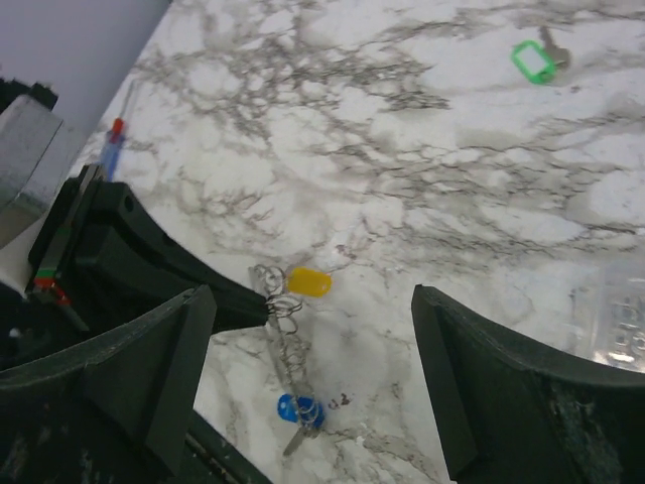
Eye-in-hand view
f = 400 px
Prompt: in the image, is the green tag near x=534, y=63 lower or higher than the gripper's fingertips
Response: higher

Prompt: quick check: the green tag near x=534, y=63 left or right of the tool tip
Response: right

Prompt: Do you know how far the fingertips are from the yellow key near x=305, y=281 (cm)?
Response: 22.6 centimetres

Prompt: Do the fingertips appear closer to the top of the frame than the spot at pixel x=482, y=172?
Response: no

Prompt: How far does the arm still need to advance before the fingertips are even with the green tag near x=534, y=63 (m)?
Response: 0.271 metres

